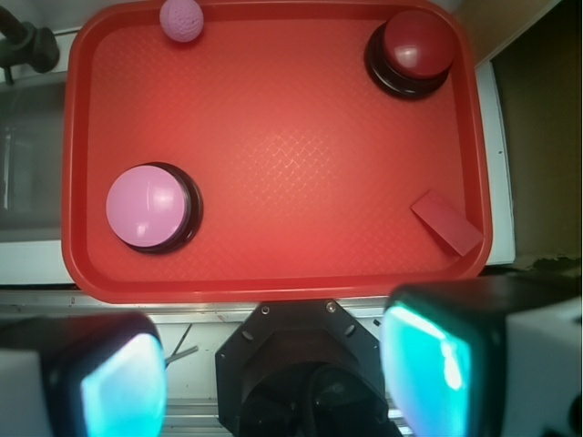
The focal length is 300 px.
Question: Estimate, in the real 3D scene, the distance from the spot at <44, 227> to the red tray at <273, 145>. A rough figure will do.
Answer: About 25 cm

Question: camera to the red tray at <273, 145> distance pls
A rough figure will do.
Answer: About 30 cm

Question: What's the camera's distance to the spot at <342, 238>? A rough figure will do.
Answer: About 29 cm

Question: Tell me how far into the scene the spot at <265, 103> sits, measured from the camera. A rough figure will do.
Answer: About 30 cm

